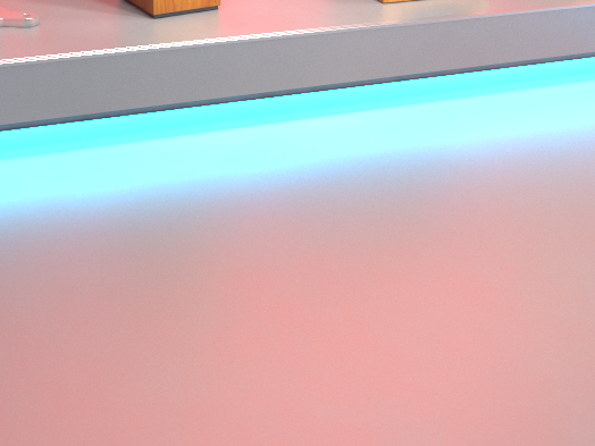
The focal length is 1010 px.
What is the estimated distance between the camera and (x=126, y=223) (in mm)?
2198

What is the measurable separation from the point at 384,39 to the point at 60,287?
3.92ft

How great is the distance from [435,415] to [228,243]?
0.66 meters

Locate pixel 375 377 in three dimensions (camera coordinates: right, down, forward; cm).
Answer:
(13, 27, 175)

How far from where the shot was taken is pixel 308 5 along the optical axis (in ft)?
9.27

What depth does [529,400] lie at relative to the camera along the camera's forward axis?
1.72 metres

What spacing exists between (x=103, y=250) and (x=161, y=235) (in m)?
0.13

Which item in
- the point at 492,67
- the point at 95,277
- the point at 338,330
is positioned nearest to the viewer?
the point at 338,330

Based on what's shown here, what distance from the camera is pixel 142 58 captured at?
245cm

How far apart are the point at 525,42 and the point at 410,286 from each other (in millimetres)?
1179

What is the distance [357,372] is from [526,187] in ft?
2.86

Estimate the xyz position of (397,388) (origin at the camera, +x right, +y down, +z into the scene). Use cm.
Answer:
(17, 28, 173)

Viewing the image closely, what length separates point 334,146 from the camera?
2.59 metres

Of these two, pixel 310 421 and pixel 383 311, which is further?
pixel 383 311

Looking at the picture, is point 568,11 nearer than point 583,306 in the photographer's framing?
No

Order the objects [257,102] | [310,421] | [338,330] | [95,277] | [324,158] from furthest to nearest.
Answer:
[257,102] > [324,158] > [95,277] > [338,330] > [310,421]

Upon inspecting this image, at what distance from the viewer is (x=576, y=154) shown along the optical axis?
2.60m

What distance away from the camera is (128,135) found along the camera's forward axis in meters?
2.60

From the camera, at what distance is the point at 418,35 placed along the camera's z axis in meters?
2.74

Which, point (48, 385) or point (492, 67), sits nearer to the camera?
point (48, 385)

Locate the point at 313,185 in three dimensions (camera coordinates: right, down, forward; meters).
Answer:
(0.04, -0.09, 2.39)

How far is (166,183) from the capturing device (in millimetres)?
2374

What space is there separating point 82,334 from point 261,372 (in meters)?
0.34
